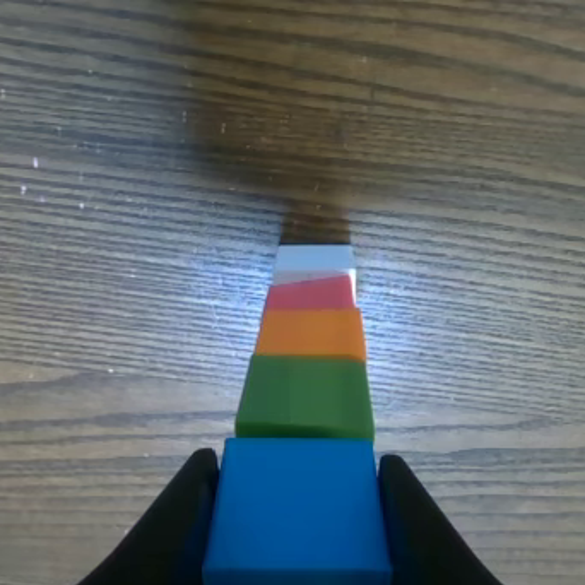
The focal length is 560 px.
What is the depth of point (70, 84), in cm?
18.0
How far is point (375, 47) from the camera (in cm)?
17.2
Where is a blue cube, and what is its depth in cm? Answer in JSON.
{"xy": [296, 563], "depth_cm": 7.4}
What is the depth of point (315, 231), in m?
0.20
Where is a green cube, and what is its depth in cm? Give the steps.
Pixel: (307, 392)
Edges: (241, 395), (371, 399)
Apparent size = sqrt((371 - 241)^2 + (399 - 395)^2) = 130 px
Actual size ≈ 2.6 cm
Distance from the camera = focal length * actual size / apparent size = 560 * 2.6 / 130 = 11.2 cm
